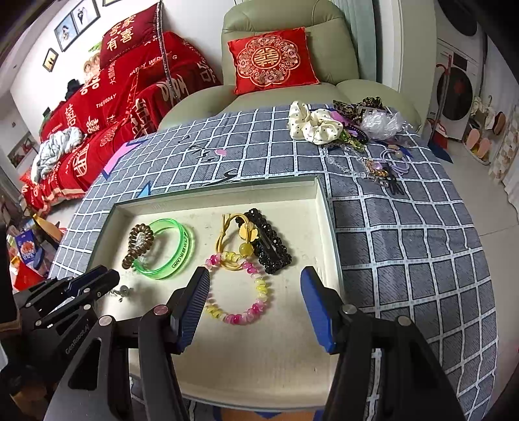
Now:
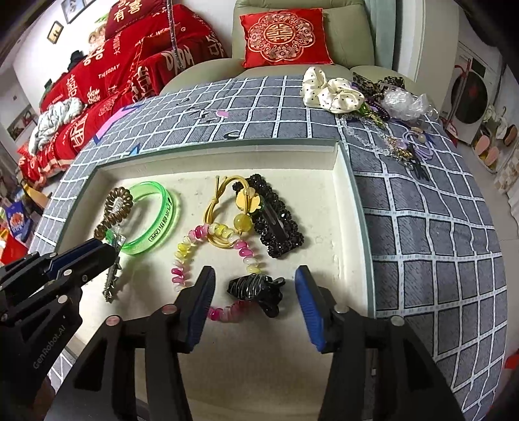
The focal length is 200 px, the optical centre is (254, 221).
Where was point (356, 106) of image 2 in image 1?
[335, 135]
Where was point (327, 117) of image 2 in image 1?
[311, 148]
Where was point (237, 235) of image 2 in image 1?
[243, 258]
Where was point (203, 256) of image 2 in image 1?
[219, 279]
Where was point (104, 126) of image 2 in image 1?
[111, 161]
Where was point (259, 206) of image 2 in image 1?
[257, 236]
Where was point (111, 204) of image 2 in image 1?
[134, 238]
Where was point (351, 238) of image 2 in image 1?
[329, 254]
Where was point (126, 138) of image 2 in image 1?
[136, 175]
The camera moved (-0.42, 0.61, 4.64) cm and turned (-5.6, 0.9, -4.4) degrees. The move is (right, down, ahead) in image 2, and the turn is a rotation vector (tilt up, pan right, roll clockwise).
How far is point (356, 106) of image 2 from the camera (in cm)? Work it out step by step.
In image 1: (335, 135)
Lens distortion: too large to triangulate
Estimated depth ≈ 20.0 cm
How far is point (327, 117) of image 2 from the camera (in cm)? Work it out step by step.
In image 1: (311, 148)
Lens distortion: too large to triangulate
Estimated depth ≈ 22.4 cm
